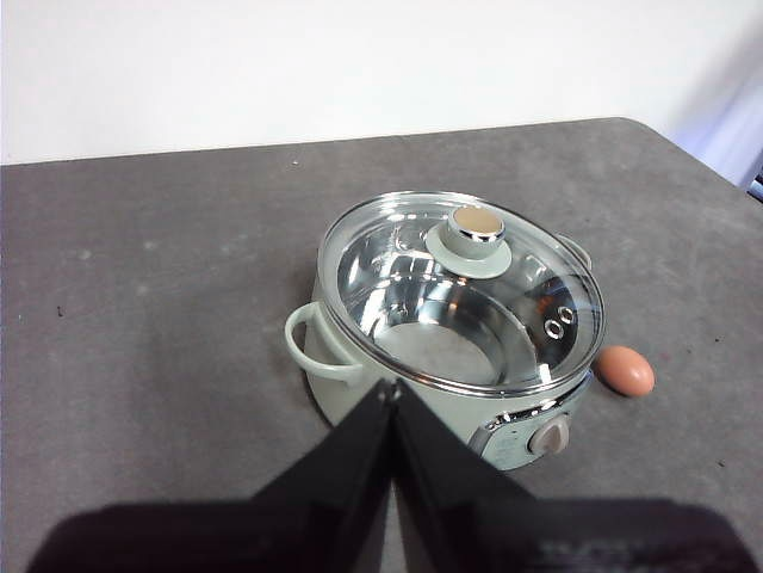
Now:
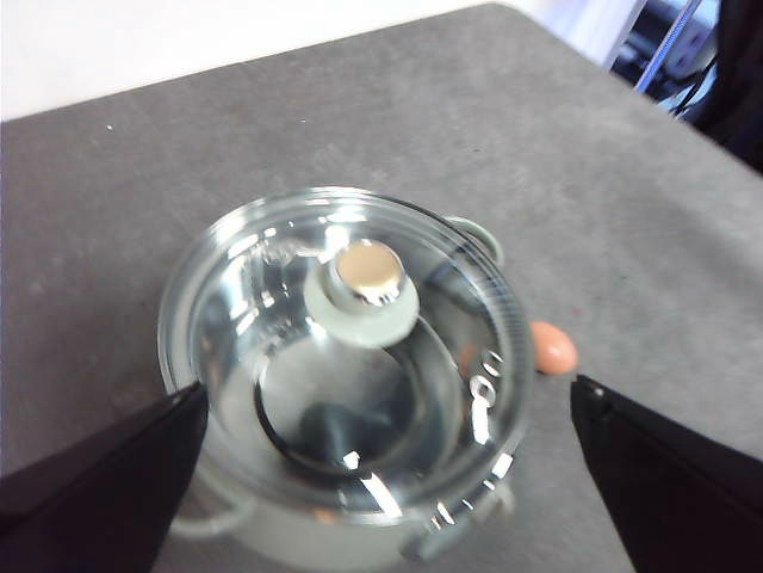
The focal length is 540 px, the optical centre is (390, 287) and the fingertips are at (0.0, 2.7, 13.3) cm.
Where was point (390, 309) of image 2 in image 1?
[487, 255]
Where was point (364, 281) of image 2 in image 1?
[472, 228]
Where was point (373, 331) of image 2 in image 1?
[472, 267]
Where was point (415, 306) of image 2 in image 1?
[506, 262]
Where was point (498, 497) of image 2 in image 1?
[557, 425]
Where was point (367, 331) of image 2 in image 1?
[468, 266]
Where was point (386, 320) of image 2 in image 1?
[483, 263]
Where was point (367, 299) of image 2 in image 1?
[472, 236]
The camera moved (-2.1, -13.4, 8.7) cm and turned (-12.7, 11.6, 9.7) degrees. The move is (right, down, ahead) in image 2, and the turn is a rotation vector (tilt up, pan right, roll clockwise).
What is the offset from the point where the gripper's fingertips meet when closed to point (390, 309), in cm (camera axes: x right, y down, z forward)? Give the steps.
Match in image 1: (487, 255)
Lens distortion: small
Corrected for the turn = (487, 255) rotated by (12.7, -11.6, -9.7) degrees = (361, 126)
Disparity in y = 126 - 309 = -183 px
Pixels from centre = 126 - 287 = -161 px
Depth = (focal length · move down - pixels from centre · move ahead) / disparity = (540 · (-13.4) - (-161) · 8.7) / (-183) = (-7236 - (-1400.7)) / (-183) = -5835.3 / (-183) = 31.9 cm
Right of the camera = (x - centre x) · depth / focal length = (390 - 390) · 31.9 / 540 = 0.0 cm
Down from the camera = (y - centre y) · depth / focal length = (309 - 287) · 31.9 / 540 = 1.3 cm
Offset = (right, down, depth) - fingertips = (0.0, 1.3, 31.9) - (0.0, 2.7, 13.3) = (0.0, -1.4, 18.6) cm
Between the fingers? no
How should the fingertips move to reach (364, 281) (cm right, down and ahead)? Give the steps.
Match in image 1: (472, 228)
Lens distortion: small
Corrected for the turn = (472, 228) rotated by (12.7, -11.6, -9.7) degrees = (341, 99)
Disparity in y = 99 - 281 = -182 px
Pixels from centre = 99 - 287 = -188 px
Depth = (focal length · move down - pixels from centre · move ahead) / disparity = (540 · (-13.4) - (-188) · 8.7) / (-182) = (-7236 - (-1635.6)) / (-182) = -5600.4 / (-182) = 30.8 cm
Right of the camera = (x - centre x) · depth / focal length = (364 - 390) · 30.8 / 540 = -1.5 cm
Down from the camera = (y - centre y) · depth / focal length = (281 - 287) · 30.8 / 540 = -0.3 cm
Offset = (right, down, depth) - fingertips = (-1.5, -0.3, 30.8) - (0.0, 2.7, 13.3) = (-1.5, -3.0, 17.5) cm
Between the fingers? no
